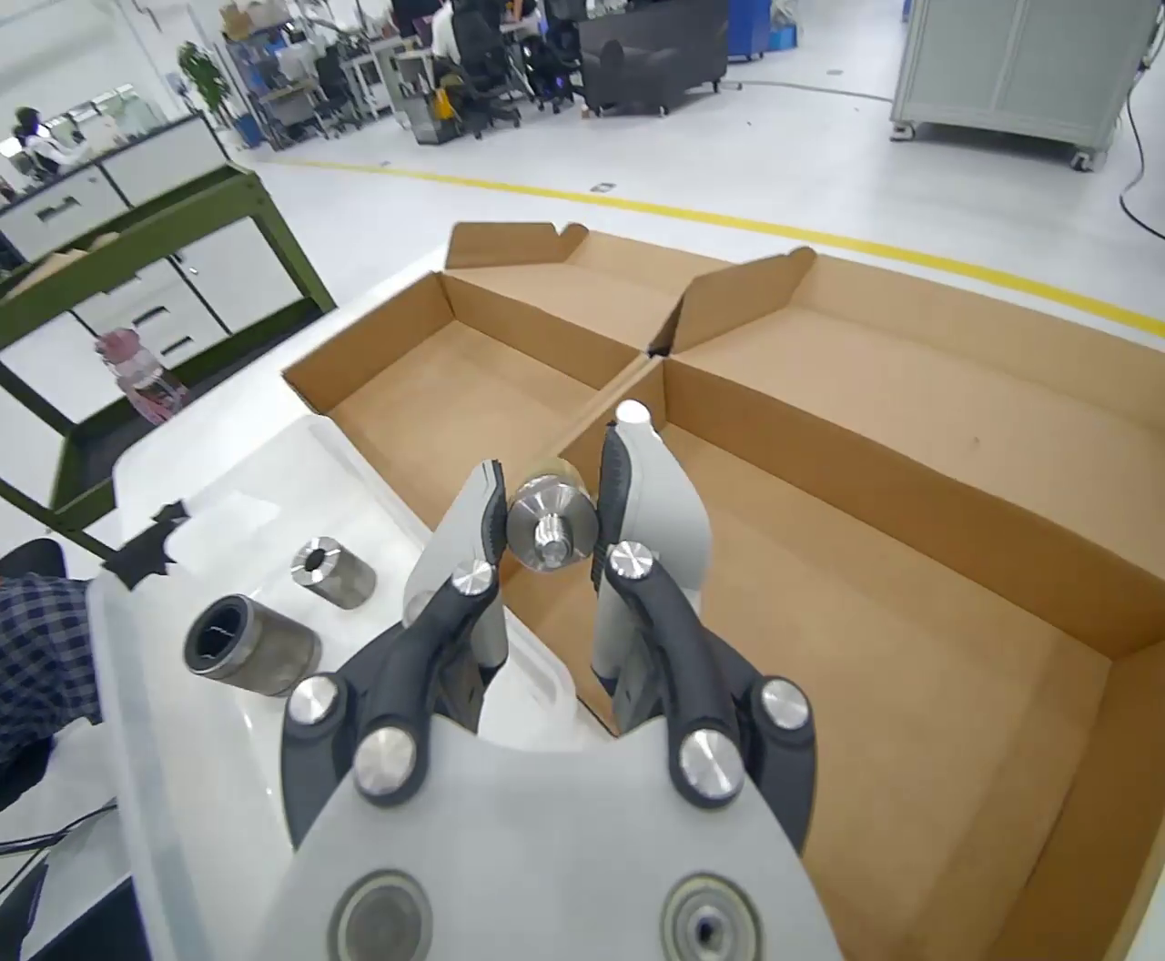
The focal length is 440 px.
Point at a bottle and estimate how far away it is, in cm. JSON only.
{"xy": [151, 389], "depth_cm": 87.4}
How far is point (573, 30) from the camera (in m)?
3.229
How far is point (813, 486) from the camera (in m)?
0.293
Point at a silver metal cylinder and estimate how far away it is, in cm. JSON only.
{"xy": [325, 565], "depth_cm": 30.2}
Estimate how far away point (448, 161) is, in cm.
332.3
